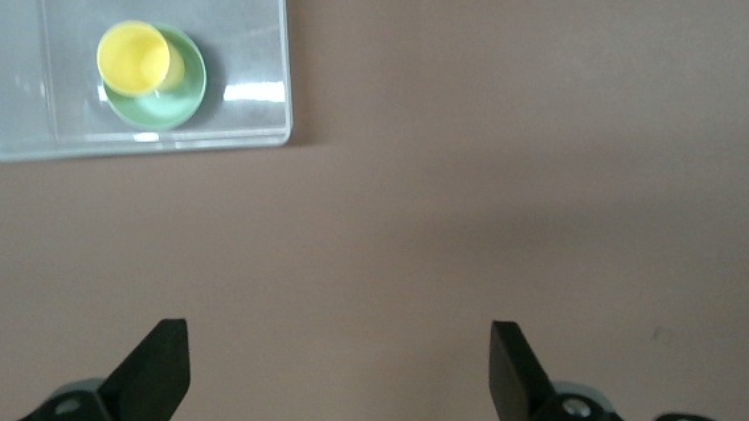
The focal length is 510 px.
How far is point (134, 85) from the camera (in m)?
0.56
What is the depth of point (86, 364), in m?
0.66
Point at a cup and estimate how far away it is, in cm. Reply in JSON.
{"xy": [139, 62], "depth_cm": 56.8}
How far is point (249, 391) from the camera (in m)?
0.67
